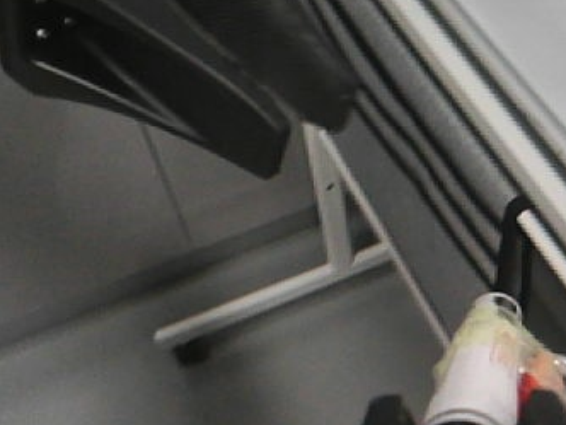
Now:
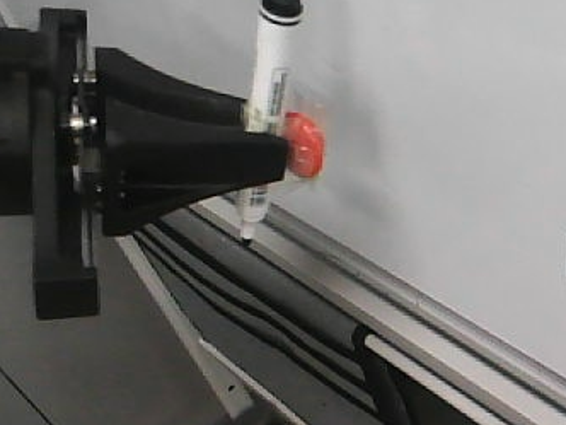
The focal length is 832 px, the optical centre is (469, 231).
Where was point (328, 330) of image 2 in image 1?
[481, 187]
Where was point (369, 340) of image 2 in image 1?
[523, 216]
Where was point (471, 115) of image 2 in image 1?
out of view
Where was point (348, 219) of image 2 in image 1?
out of view
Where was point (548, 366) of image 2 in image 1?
out of view
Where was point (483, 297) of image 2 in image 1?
out of view
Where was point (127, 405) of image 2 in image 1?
[227, 160]
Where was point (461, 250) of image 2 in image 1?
out of view
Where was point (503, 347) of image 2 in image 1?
out of view
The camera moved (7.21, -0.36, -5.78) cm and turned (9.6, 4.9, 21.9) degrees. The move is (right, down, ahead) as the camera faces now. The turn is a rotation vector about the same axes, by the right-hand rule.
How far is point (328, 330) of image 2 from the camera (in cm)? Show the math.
Same point in image 1: (481, 187)
Lens distortion: small
Without the rotation = (481, 187) rotated by (-9.6, -4.9, -21.9) degrees = (420, 336)
Disparity in x = 420 - 328 = 92 px
Pixels from centre = 420 - 469 = -49 px
Depth = (focal length · move right - pixels from centre · move ahead) / disparity = (832 · 7.21 - (-49) · (-5.78)) / 92 = (5998.72 - 283.22) / 92 = 5715.5 / 92 = 62.1 cm
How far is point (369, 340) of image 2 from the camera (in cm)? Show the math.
Same point in image 1: (523, 216)
Lens distortion: small
Without the rotation = (523, 216) rotated by (-9.6, -4.9, -21.9) degrees = (470, 347)
Disparity in x = 470 - 369 = 101 px
Pixels from centre = 470 - 469 = 1 px
Depth = (focal length · move right - pixels from centre · move ahead) / disparity = (832 · 7.21 - 1 · (-5.78)) / 101 = (5998.72 - (-5.78)) / 101 = 6004.5 / 101 = 59.5 cm
